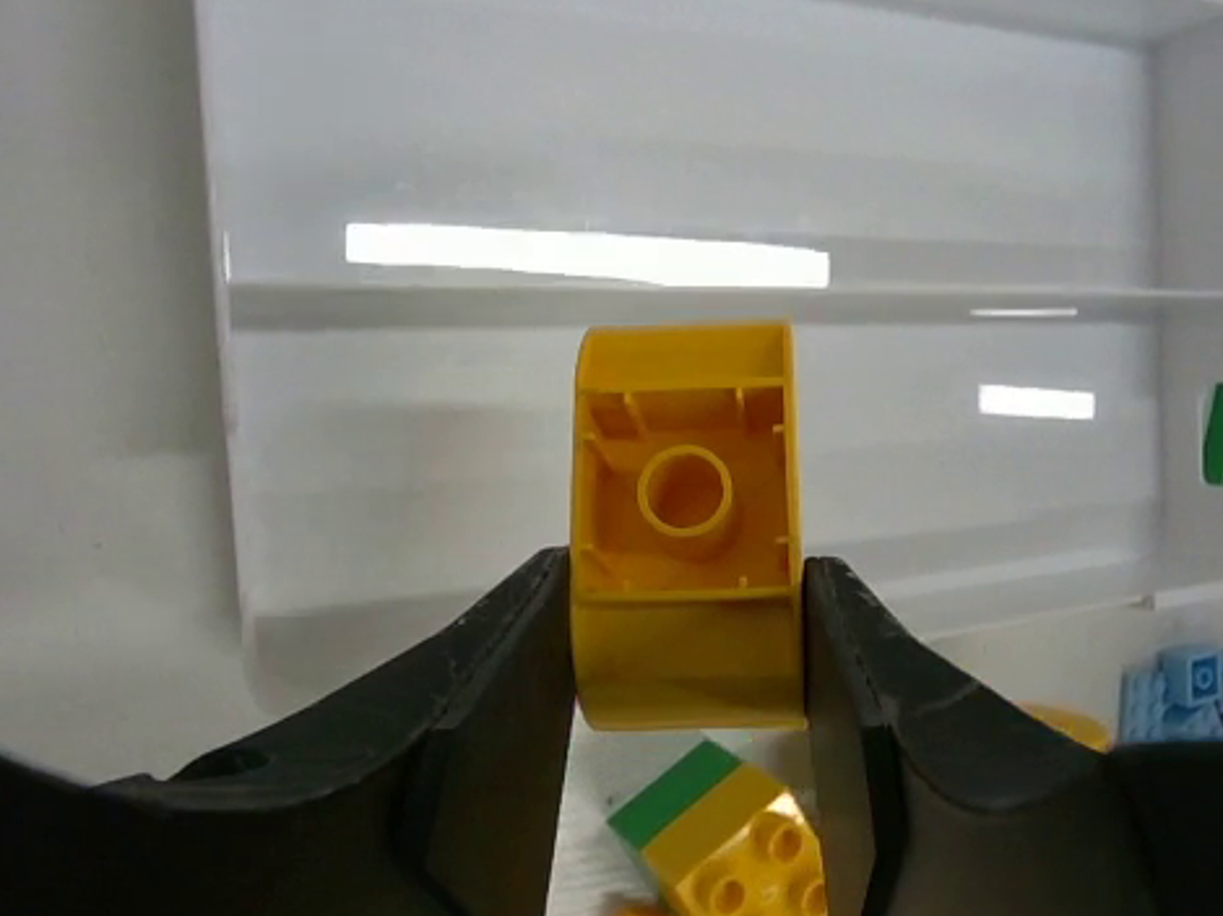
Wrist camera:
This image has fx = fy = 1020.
Prompt: Were the photo printed and hung upside down on a wall, which of the small yellow lego at (685, 477) or the green brick at (646, 815) would be seen nearer the ceiling?
Response: the green brick

Prompt: If a lamp at the camera lit two equally pale objects, which would get more light, the green brick at (646, 815) or the small yellow lego at (685, 477)?
Response: the small yellow lego

Prompt: Which direction should the small yellow lego at (685, 477) be pushed, away from the camera or toward the camera, so it ends up the same distance from the lens as the green brick at (646, 815)?
Response: away from the camera

